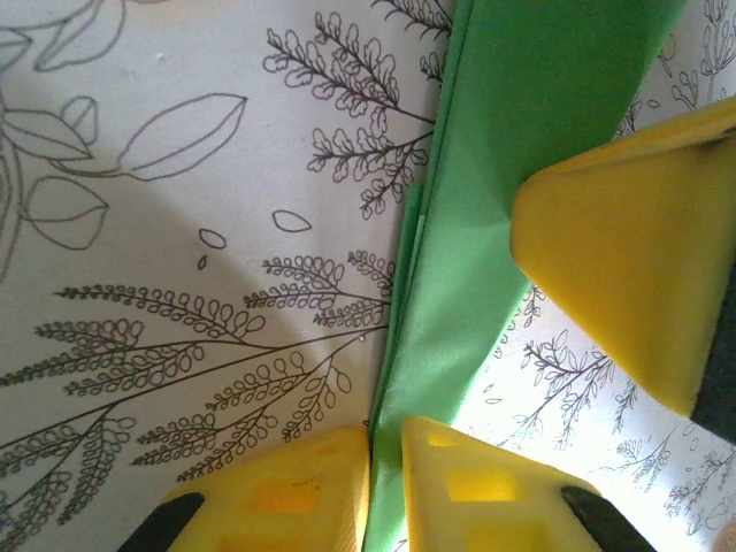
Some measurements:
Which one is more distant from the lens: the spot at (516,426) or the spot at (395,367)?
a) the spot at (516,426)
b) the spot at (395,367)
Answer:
a
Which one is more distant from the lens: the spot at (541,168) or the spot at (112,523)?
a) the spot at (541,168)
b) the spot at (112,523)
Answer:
a
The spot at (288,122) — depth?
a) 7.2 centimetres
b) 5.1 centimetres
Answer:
a
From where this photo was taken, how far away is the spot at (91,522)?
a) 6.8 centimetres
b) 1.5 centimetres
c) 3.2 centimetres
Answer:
a
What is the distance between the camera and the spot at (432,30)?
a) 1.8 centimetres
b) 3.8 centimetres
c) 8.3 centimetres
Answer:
c
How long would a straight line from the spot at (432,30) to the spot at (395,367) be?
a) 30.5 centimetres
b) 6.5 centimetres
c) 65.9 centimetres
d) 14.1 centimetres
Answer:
b
